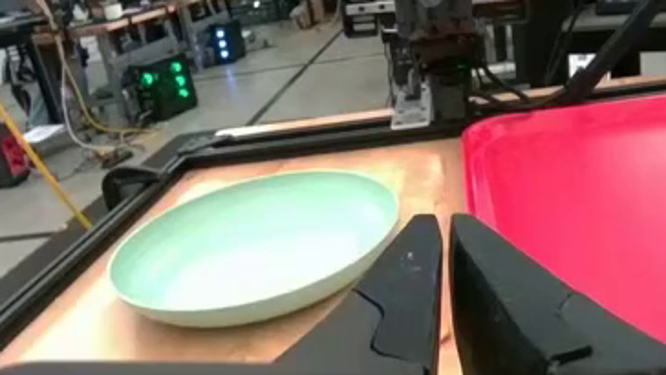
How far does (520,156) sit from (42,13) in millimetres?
5065

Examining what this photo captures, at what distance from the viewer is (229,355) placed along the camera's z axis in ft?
1.38

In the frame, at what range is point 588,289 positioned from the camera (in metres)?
0.40

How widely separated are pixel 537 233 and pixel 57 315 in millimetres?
407

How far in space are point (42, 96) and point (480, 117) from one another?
502.3 centimetres

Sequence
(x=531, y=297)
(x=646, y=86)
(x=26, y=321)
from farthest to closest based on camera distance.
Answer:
(x=646, y=86) → (x=26, y=321) → (x=531, y=297)

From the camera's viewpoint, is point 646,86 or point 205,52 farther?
point 205,52

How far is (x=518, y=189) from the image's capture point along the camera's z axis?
1.859ft

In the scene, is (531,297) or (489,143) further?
(489,143)

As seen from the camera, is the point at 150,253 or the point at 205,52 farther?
the point at 205,52

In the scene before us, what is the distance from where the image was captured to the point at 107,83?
5.36 m

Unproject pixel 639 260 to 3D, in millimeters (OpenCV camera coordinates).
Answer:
(224, 54, 416)

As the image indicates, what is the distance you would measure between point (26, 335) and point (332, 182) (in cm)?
29.3

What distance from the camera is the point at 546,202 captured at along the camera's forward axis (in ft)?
1.74

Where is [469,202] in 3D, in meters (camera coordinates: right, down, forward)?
(0.124, 0.013, 0.530)

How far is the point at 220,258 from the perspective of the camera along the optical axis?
1.841 ft

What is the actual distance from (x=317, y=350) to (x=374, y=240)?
0.46 metres

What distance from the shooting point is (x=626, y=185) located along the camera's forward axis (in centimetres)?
52.3

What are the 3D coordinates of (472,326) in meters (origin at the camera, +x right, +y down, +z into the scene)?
(0.021, 0.021, 0.088)

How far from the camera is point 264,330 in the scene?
0.44 meters

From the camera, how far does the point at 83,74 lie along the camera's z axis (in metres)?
5.08

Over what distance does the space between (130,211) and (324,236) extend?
253 mm

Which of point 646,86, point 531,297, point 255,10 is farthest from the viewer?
point 255,10
